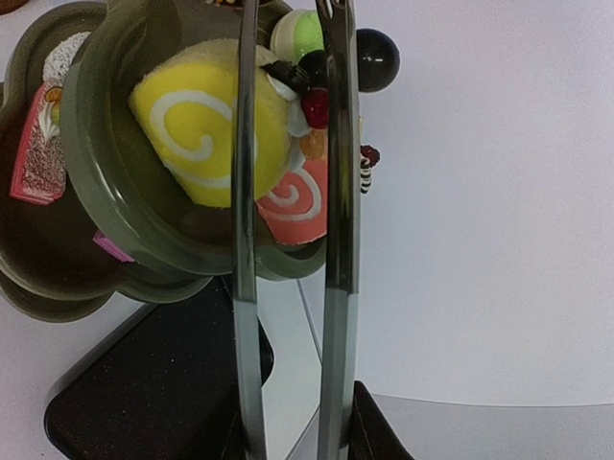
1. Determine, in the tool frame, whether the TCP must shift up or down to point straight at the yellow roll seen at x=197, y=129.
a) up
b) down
a)
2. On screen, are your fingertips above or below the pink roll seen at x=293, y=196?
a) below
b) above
a)
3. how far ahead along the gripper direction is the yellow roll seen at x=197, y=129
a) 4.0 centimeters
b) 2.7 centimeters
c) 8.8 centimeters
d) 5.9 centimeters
a)
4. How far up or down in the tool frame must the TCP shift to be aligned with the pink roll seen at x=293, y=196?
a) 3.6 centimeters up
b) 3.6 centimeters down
a)
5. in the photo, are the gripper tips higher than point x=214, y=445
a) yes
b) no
a)
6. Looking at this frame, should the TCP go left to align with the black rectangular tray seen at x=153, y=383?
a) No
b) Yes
b)
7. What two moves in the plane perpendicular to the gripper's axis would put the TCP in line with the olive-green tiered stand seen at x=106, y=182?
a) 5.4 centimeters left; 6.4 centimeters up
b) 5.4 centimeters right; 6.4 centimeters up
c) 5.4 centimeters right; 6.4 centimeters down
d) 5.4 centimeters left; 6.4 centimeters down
a)
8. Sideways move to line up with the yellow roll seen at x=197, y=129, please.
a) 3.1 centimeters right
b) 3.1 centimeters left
b)
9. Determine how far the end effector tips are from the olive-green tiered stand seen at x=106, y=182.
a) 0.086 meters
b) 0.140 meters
a)
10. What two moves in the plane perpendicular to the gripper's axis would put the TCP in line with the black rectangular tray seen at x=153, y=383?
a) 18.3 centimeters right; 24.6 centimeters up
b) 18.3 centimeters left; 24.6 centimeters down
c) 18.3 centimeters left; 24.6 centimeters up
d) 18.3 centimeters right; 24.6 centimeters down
b)
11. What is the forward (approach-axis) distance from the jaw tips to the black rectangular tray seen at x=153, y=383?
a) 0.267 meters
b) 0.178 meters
b)
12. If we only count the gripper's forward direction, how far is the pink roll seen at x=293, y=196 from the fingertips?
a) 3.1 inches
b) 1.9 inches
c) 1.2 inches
a)
